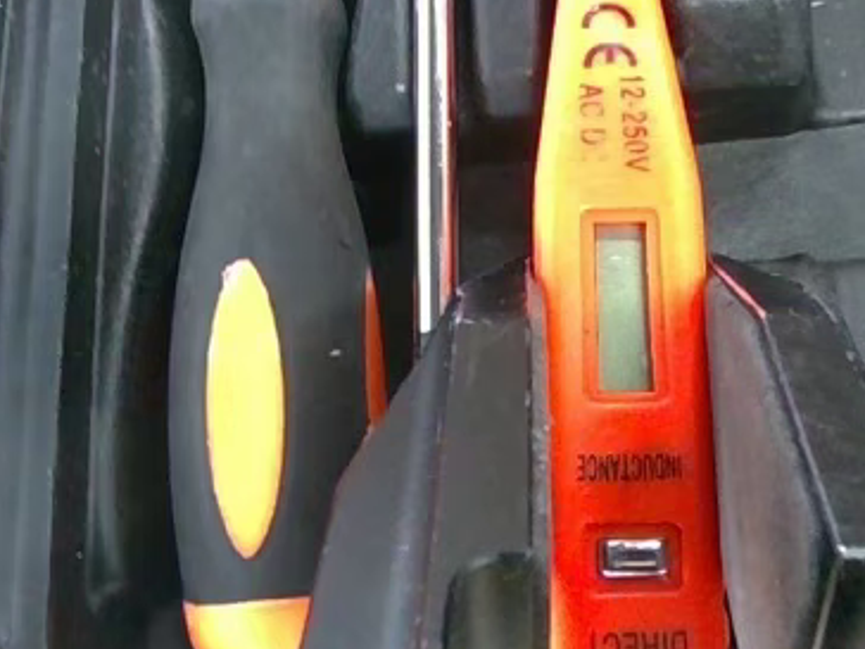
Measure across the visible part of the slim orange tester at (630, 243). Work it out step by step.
Actual span ≈ 1.7 cm
Edges: (535, 246), (703, 241)
Span in the image = √((703 − 535)² + (246 − 241)²) = 168 px
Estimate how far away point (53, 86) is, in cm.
11.1
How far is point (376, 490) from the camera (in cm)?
6.5
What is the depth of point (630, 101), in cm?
9.9
